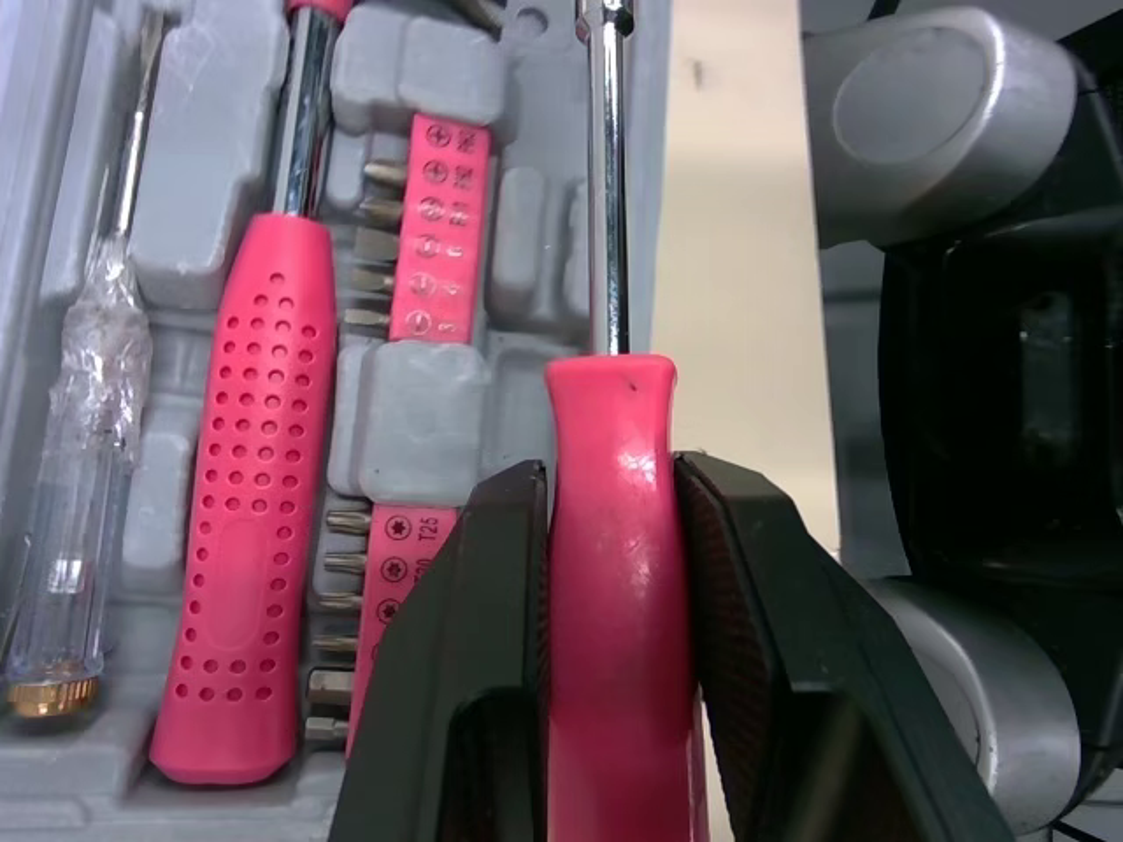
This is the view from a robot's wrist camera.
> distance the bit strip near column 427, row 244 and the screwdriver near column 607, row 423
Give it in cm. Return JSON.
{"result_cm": 6.7}
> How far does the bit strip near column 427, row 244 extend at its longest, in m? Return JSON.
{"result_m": 0.045}
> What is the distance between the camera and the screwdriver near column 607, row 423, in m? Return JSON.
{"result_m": 0.087}
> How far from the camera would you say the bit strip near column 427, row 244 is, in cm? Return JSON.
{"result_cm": 13.5}
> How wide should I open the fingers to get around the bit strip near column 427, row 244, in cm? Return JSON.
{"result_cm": 1.6}
